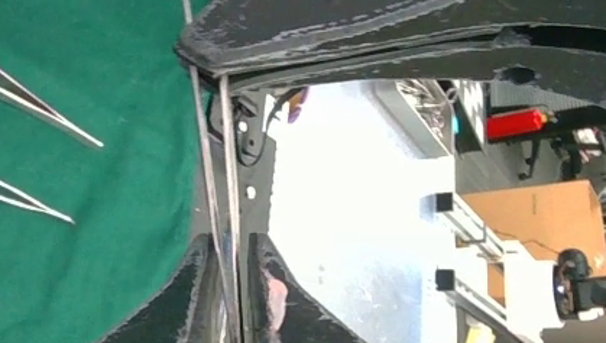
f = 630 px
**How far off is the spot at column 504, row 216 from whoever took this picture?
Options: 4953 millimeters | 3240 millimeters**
3240 millimeters

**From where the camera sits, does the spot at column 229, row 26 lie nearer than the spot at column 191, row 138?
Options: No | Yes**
Yes

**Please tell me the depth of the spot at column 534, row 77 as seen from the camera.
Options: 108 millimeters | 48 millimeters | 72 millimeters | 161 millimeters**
161 millimeters

